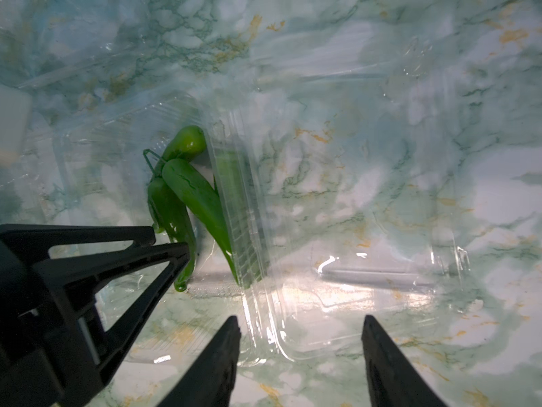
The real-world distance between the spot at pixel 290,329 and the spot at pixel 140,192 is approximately 178 millimeters.
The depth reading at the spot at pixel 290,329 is 192 millimeters.
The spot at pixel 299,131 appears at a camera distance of 166 millimeters.
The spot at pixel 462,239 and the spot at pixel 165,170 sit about 214 millimeters from each other.
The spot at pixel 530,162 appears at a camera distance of 122 millimeters.
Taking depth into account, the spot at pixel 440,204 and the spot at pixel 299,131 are 107 millimeters apart.
